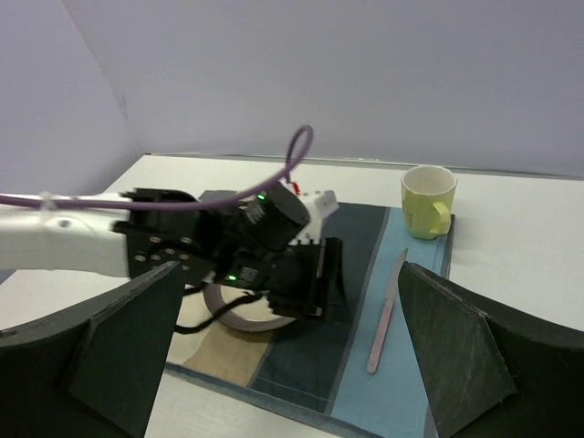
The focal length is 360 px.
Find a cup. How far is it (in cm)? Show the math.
Location: (429, 186)
Edges: (429, 165), (429, 239)
Apparent size = 239 − 165 = 74 px
True size ≈ 12.4 cm
Distance = focal length × true size / apparent size = 360 × 12.4 / 74 = 60.3 cm
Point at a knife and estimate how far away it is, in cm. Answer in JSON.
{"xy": [390, 285], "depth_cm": 56.5}
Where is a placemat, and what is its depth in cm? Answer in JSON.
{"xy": [303, 371], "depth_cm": 48.7}
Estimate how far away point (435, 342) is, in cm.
10.9
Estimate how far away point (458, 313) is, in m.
0.093
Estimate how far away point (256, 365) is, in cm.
50.4
